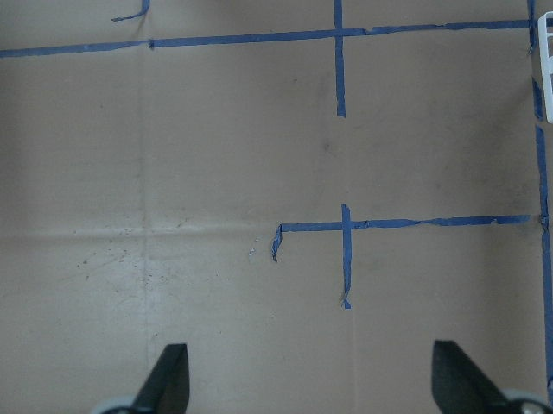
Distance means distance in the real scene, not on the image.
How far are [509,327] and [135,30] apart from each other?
591 mm

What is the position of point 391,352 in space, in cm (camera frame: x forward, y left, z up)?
(49.0, -13.8, -17.8)

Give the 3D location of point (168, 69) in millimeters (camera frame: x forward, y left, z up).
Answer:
(505, 139, 173)

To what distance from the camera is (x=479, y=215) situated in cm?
48.7

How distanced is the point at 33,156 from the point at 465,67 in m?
0.551

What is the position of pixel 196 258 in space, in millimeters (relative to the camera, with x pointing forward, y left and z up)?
(501, 102, -64)

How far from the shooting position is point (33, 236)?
510 millimetres

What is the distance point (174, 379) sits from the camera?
0.127 metres

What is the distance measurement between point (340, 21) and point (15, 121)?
431 mm

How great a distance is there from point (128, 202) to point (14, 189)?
5.90 inches

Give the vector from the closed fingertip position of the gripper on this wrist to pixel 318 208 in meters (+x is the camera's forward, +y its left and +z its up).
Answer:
(0.336, -0.038, 0.056)

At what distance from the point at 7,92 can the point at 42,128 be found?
0.222 feet

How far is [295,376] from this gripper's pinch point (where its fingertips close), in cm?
36.7

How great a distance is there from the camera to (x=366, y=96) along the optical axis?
49.5cm

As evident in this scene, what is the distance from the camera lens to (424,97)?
0.492 meters

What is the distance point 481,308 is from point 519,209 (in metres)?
0.129

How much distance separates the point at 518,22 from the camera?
48.8 cm

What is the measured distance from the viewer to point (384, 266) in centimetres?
49.2

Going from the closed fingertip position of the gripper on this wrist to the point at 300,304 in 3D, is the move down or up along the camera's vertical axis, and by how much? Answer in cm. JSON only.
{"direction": "down", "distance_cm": 6.3}

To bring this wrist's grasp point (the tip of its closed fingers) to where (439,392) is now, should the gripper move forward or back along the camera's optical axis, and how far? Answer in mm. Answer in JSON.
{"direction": "back", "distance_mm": 21}

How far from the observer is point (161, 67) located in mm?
506

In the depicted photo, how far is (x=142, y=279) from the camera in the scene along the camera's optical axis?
0.503 meters
